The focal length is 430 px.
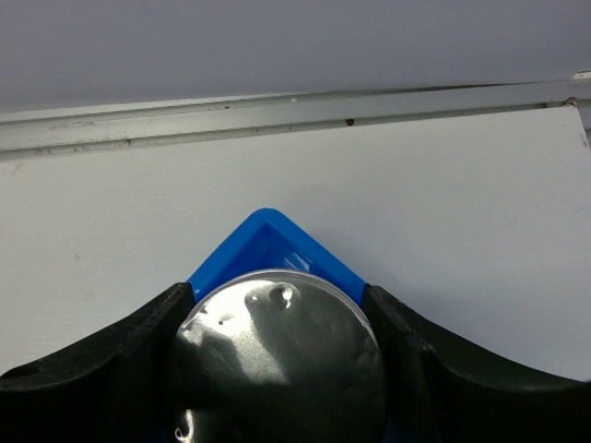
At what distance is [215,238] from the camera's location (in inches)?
13.65

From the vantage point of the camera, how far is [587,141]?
37.7 cm

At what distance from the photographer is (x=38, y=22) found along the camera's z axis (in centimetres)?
27.6

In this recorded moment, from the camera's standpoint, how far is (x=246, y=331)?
0.102m

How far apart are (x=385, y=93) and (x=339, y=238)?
15.0cm

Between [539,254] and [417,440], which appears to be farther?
[539,254]

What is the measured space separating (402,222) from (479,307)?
88mm

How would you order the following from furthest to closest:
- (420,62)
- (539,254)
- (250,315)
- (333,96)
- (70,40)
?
(333,96) → (420,62) → (539,254) → (70,40) → (250,315)

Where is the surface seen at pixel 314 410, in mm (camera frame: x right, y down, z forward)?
(4, 43, 97)

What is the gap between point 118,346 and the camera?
8.8 cm

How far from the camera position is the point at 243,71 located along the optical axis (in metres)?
0.356

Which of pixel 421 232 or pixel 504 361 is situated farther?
pixel 421 232

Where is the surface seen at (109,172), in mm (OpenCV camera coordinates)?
(-159, -42, 361)

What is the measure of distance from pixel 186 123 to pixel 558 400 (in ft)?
1.233

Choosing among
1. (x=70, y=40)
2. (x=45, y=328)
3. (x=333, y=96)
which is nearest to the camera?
(x=70, y=40)

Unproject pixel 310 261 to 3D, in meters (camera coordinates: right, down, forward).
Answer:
(0.009, 0.024, 0.262)

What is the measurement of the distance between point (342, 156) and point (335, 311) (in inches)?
10.97

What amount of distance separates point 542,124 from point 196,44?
11.72 inches

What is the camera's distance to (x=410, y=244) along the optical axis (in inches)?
13.73

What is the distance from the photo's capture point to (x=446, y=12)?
0.317m

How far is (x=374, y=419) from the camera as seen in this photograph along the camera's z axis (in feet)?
0.315

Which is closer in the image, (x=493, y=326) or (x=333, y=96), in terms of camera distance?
(x=493, y=326)

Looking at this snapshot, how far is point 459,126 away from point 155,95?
0.266 m
